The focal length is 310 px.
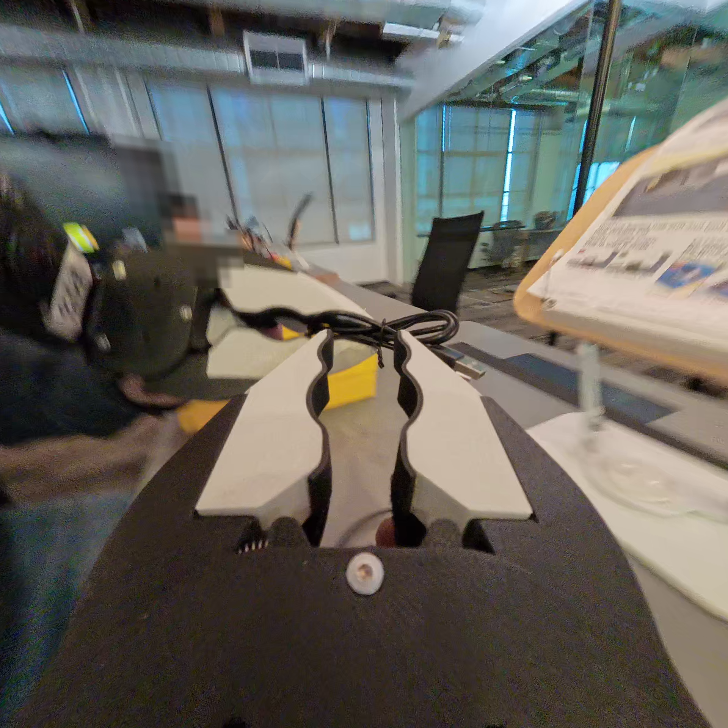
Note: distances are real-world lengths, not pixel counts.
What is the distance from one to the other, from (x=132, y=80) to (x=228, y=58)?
4.052 feet

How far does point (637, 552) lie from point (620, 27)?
4.799 meters

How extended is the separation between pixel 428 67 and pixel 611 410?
16.453 feet

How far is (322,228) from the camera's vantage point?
4941mm

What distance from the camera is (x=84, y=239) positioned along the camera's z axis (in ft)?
9.567

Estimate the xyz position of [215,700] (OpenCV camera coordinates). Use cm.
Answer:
(-1.8, 4.2, 3.8)

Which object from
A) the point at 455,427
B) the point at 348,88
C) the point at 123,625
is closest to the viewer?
the point at 123,625

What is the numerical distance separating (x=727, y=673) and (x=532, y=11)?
412.3 cm

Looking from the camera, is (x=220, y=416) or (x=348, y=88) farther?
(x=348, y=88)

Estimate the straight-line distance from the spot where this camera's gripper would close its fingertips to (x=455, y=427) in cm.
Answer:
8.1

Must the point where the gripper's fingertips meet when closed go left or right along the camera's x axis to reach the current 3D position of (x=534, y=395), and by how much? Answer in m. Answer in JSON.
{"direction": "right", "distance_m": 0.272}

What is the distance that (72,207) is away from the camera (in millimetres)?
2791

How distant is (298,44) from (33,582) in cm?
493.0

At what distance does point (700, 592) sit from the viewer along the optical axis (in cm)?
22.2

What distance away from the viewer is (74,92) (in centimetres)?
335.4

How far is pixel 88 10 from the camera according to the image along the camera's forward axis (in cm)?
303.3

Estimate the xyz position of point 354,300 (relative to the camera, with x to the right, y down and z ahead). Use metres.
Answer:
(-0.041, -0.267, 1.286)

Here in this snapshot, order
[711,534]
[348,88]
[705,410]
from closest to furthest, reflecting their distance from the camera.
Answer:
[711,534]
[705,410]
[348,88]

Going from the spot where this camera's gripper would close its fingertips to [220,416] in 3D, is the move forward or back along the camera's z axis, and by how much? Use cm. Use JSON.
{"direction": "back", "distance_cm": 6.7}

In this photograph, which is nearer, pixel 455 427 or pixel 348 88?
pixel 455 427

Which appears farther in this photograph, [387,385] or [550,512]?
[387,385]

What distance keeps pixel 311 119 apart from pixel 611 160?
424.3cm

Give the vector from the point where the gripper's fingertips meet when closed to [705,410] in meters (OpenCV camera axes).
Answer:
(0.475, 0.080, 0.274)

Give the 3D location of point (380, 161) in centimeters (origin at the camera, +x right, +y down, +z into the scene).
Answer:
(26.4, -323.2, 488.1)

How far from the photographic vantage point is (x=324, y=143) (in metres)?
4.547

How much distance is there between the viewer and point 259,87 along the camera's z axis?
4031 mm

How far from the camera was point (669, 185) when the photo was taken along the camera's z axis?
29.6cm
